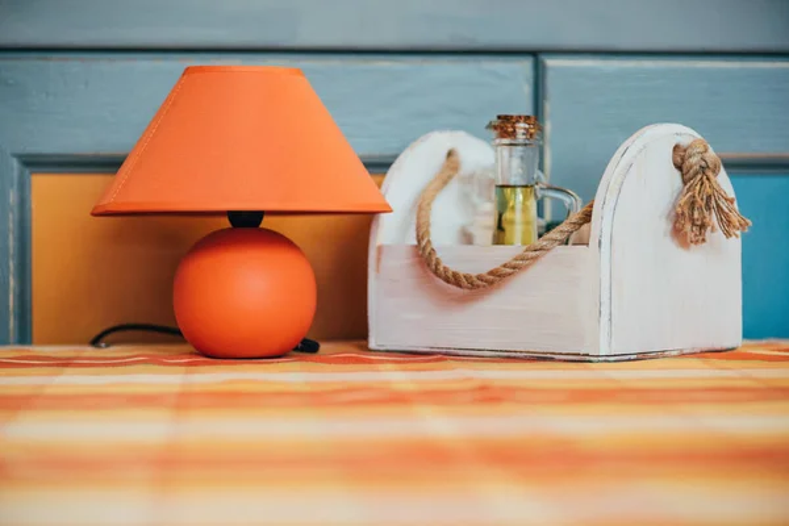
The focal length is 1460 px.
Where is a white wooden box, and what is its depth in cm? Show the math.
Location: (566, 282)
Edges: (368, 282), (739, 263)
Size in the image = √((739 − 368)² + (282 − 263)²) = 371 px
Physical size ≈ 30.3 cm
Depth = focal length × physical size ÷ size in the image = 1460 × 30.3 ÷ 371 = 119.2 cm
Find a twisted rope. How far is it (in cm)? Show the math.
Location: (685, 218)
Edges: (417, 245), (733, 197)
Size in the image = √((733 − 417)² + (245 − 197)²) = 320 px
Physical size ≈ 25.9 cm
Depth = focal length × physical size ÷ size in the image = 1460 × 25.9 ÷ 320 = 118.2 cm
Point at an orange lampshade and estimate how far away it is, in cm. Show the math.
Location: (242, 150)
Edges: (132, 150), (353, 150)
Size in the image = 353 − 132 = 221 px
Physical size ≈ 17.8 cm
Depth = focal length × physical size ÷ size in the image = 1460 × 17.8 ÷ 221 = 117.6 cm
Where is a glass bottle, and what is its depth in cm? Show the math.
Location: (521, 180)
Edges: (516, 116), (525, 243)
Size in the image = √((525 − 516)² + (243 − 116)²) = 127 px
Physical size ≈ 10.8 cm
Depth = focal length × physical size ÷ size in the image = 1460 × 10.8 ÷ 127 = 124.2 cm
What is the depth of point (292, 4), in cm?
143.6
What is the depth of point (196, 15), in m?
1.426
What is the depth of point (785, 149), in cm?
148.8
